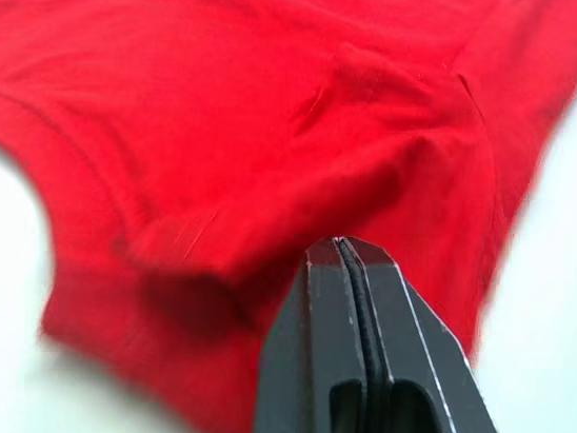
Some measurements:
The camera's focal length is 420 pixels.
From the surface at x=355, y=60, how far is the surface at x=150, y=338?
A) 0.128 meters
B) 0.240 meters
A) 0.128 meters
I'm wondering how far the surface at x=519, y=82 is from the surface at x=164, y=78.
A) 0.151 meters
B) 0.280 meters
A) 0.151 meters
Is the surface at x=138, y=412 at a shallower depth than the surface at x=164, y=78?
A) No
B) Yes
B) Yes
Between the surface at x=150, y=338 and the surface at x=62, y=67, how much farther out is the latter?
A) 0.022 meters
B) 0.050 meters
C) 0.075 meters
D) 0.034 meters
C) 0.075 meters
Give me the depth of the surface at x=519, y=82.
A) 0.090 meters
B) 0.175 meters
B) 0.175 meters
